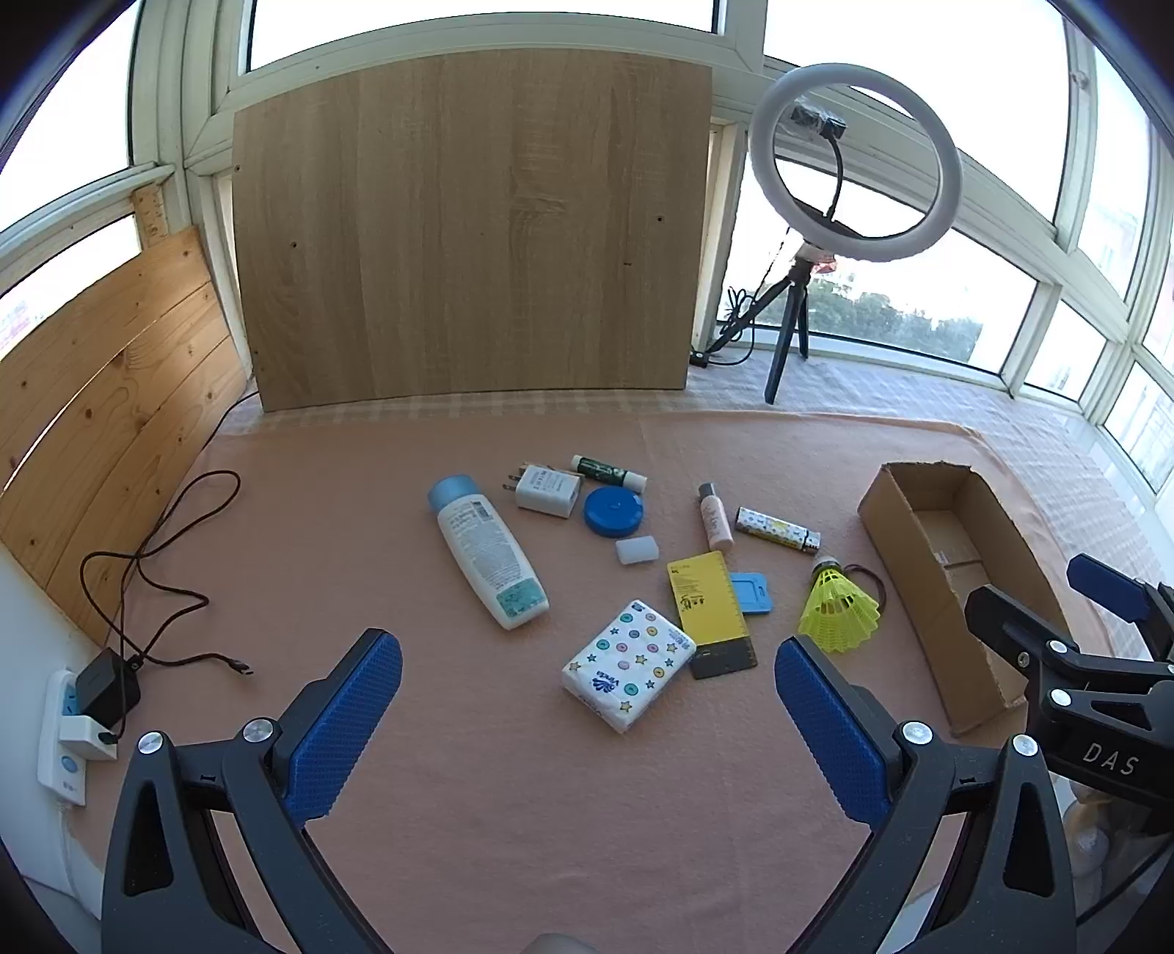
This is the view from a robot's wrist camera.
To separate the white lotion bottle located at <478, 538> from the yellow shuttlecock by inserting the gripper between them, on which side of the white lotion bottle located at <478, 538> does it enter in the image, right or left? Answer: right
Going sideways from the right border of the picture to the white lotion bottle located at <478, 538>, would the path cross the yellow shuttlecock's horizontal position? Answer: yes
